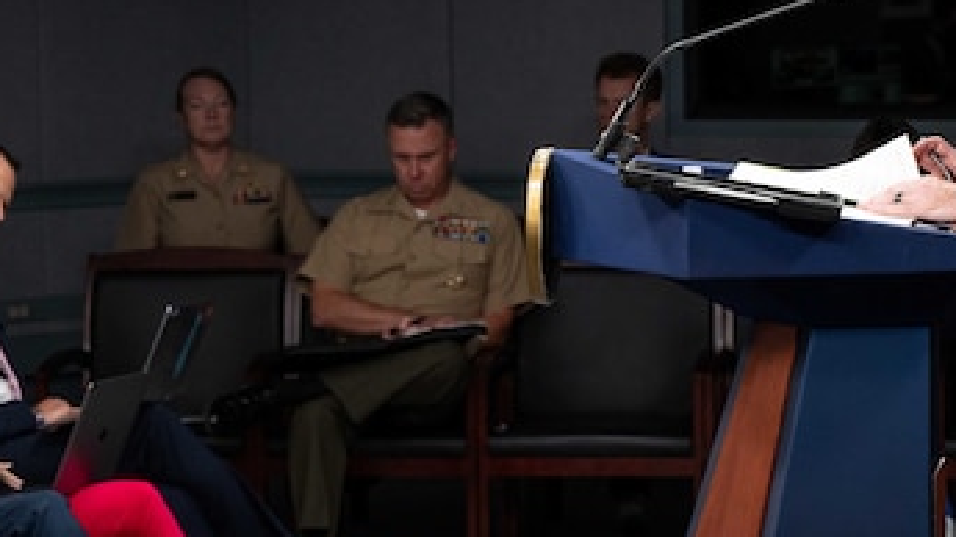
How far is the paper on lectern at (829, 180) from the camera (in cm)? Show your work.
Edge pixels: (730, 179), (913, 150)
Real size ≈ 24.8 cm
Size in the image = sqrt((913 - 730)^2 + (179 - 150)^2) = 185 px
Focal length ≈ 3100 px
Depth = focal length * real size / size in the image = 3100 * 24.8 / 185 = 415.6 cm
